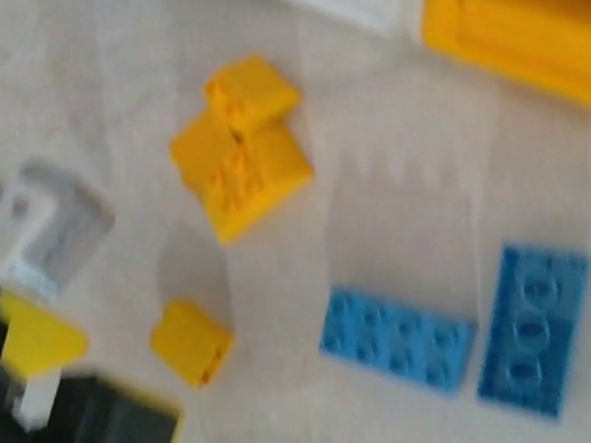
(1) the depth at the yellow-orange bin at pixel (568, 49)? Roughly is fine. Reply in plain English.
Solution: Roughly 212 mm from the viewpoint.
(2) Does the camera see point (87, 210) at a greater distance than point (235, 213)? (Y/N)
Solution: N
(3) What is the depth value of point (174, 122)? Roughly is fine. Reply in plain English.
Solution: It's roughly 350 mm from the lens.
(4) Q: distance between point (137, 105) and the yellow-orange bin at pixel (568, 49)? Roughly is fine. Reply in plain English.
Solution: It's about 244 mm.
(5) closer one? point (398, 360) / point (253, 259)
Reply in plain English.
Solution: It's point (398, 360).
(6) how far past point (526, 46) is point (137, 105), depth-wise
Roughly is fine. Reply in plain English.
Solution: Looks like 143 mm.
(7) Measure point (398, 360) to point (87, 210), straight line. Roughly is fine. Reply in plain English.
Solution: 140 mm or so.
